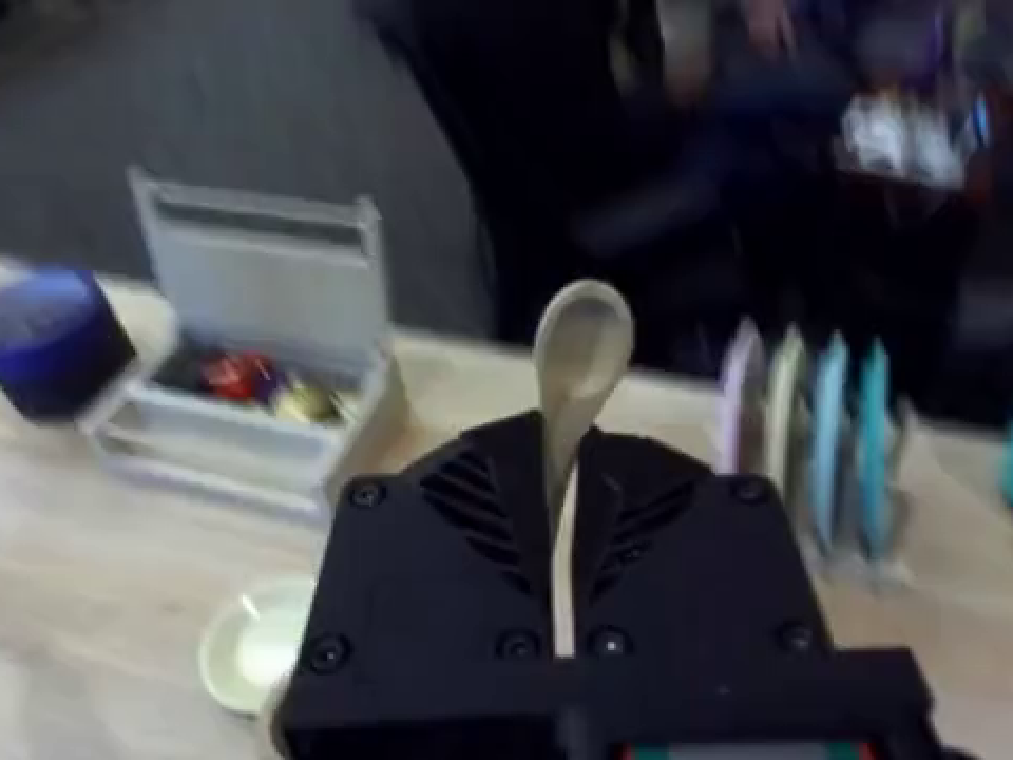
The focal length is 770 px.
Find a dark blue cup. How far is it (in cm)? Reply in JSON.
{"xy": [47, 336], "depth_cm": 54.4}
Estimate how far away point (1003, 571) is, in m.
0.452
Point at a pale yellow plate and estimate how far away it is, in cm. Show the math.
Pixel: (256, 638)
Endpoints: (224, 708), (277, 577)
Span in the image = √((277 − 224)² + (708 − 577)²) = 141 px
True span ≈ 7.7 cm
Depth = focal length × true span ÷ span in the image = 770 × 7.7 ÷ 141 = 42.0 cm
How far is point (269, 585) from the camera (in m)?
0.459
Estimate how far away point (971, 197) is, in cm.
95.7
